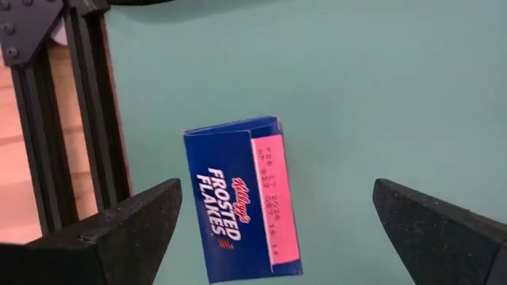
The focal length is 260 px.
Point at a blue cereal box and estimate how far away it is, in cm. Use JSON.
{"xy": [234, 150], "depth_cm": 10.6}
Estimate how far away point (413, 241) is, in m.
0.083
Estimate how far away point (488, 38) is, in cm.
23.6
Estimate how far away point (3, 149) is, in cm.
26.8
